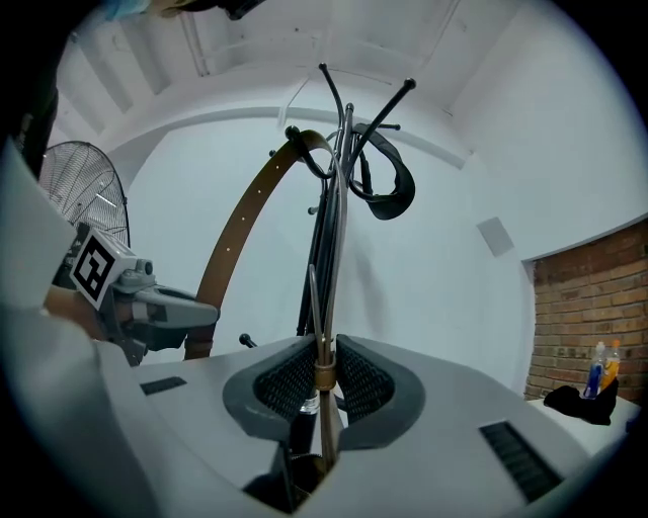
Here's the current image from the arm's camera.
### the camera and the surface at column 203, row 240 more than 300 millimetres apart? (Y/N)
Y

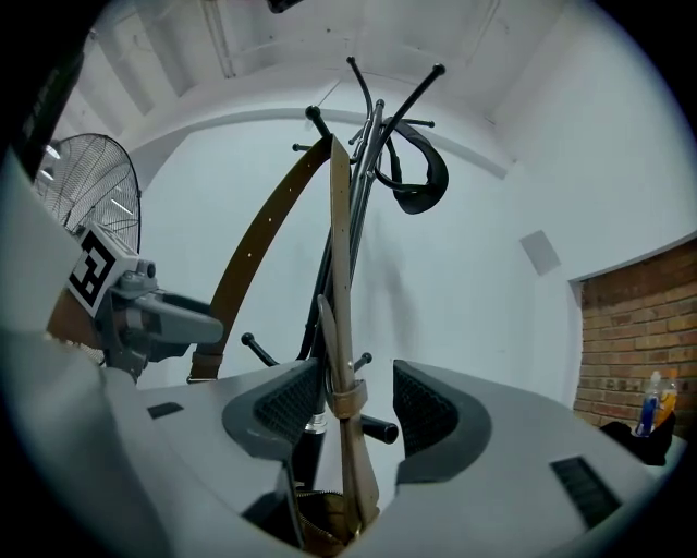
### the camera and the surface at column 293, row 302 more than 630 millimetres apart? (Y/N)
N

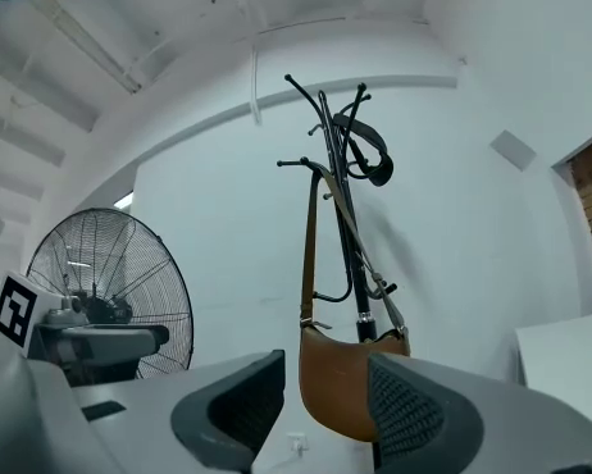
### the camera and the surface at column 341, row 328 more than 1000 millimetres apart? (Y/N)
N

